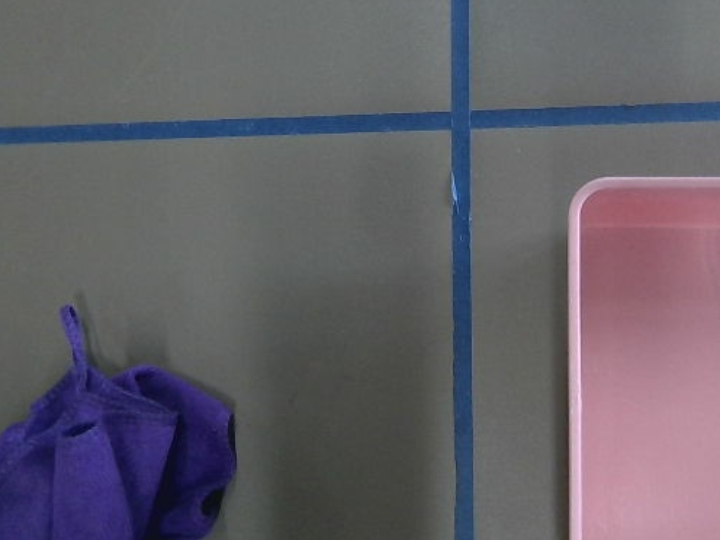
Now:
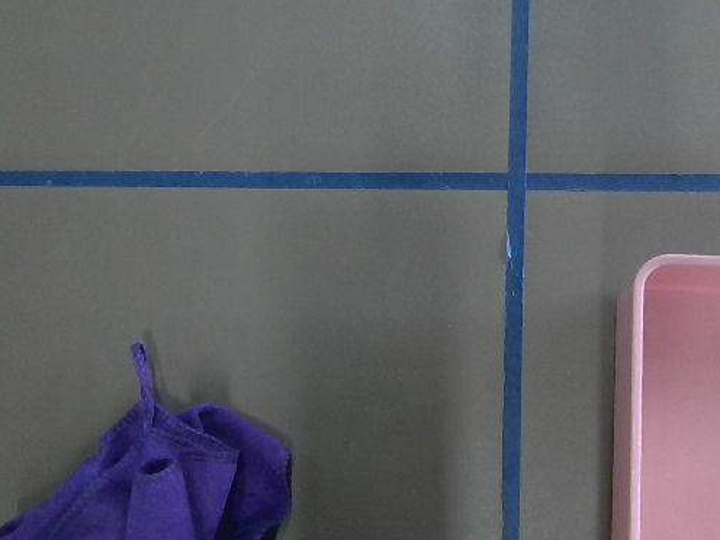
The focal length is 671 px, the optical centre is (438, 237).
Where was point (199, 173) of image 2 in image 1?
[126, 124]
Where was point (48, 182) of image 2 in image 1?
out of view
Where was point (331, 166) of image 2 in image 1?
[265, 111]
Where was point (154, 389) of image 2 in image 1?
[87, 353]
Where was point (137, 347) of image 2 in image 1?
[66, 310]
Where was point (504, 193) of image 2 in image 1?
[448, 133]
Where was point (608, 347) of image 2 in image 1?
[561, 291]
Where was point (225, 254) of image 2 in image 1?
[157, 209]
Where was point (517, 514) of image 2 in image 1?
[471, 468]
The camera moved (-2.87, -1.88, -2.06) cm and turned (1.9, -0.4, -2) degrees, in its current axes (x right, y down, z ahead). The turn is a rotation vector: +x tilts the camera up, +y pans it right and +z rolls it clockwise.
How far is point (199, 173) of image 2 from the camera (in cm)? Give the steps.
Same point in image 1: (126, 124)
Lens distortion: small
With the camera's turn undone = (126, 124) rotated by (-1.9, 0.4, 2) degrees = (137, 136)
Shift in x = 137 - 199 = -62 px
Pixels from centre = 137 - 438 = -301 px
Depth = (focal length * move right - pixels from centre * move ahead) / shift = (671 * (-2.87) - (-301) * (-2.06)) / (-62) = (-1925.77 - 620.06) / (-62) = -2545.83 / (-62) = 41.1 cm
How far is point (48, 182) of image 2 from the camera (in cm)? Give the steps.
Same point in image 1: out of view, so can't triangulate
Estimated depth: about 41.7 cm
